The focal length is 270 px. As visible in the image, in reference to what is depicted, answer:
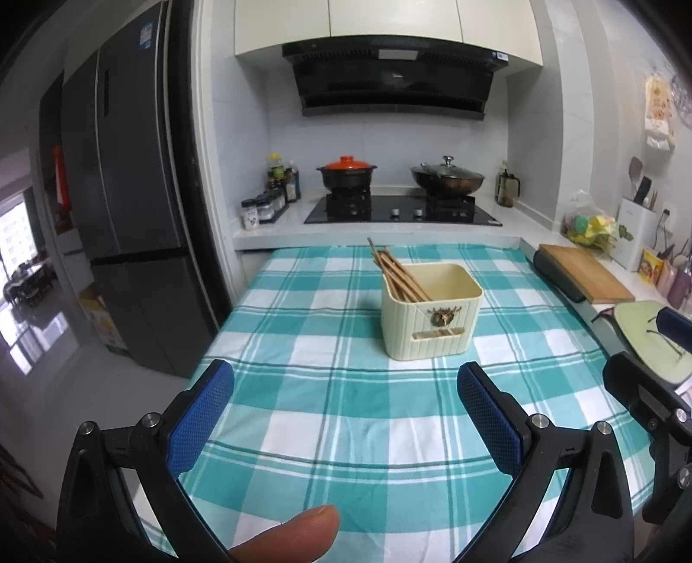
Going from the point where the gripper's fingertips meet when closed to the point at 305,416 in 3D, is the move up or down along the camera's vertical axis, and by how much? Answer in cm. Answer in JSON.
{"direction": "down", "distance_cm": 15.5}

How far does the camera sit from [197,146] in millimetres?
644

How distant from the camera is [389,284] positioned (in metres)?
0.453

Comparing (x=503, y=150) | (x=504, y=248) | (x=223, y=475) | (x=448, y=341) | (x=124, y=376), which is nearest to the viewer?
(x=223, y=475)

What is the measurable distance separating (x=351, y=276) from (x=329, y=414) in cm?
40.3

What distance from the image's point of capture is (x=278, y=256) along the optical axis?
0.835 metres

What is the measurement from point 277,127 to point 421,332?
124.3 centimetres

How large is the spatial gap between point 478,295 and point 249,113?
1.098 metres

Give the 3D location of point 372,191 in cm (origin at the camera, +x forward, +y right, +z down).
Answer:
(130.1, 14.7, -48.6)

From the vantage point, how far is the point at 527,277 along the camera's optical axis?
0.652 m

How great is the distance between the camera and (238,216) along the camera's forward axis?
0.909 meters

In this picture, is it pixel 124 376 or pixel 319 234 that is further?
pixel 124 376

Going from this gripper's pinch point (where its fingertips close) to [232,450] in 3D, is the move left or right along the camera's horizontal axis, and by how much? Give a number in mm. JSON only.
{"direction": "left", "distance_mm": 157}

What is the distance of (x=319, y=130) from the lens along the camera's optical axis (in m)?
1.160

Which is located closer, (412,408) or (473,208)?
(412,408)

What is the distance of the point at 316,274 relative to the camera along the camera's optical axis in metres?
0.725

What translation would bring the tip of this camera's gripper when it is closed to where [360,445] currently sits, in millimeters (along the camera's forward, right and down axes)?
(183, 23, 178)

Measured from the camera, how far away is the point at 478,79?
781 mm

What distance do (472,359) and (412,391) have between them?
0.440ft

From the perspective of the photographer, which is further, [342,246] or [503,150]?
[503,150]

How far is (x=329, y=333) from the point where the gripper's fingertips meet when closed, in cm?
39.0

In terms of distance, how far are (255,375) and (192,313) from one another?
0.742 meters

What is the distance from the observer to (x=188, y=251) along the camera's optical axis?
33.56 inches

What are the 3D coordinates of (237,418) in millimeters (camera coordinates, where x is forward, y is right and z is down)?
(350, -162, 200)

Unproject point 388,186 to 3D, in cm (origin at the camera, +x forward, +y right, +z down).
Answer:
(128.6, 22.7, -50.9)

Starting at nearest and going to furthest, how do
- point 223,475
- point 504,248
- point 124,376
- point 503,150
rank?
point 223,475 → point 504,248 → point 503,150 → point 124,376

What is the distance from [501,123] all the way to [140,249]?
181.2 centimetres
